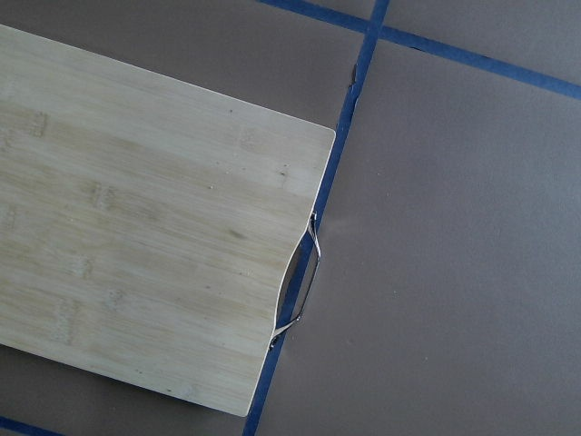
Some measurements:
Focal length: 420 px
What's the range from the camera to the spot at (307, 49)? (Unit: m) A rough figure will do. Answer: Depth: 0.33 metres.
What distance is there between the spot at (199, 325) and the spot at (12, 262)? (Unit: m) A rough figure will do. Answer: Around 0.16 metres, point to point.
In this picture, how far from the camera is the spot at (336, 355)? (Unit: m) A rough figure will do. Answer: Roughly 0.35 metres.
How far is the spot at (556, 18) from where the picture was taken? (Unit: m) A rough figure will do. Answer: 0.33 metres, roughly.
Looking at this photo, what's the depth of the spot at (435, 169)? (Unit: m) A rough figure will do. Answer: 0.34 metres from the camera.
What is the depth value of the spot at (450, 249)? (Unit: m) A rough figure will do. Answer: Around 0.34 metres.
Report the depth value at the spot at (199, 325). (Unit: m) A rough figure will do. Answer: Looks like 0.34 metres.
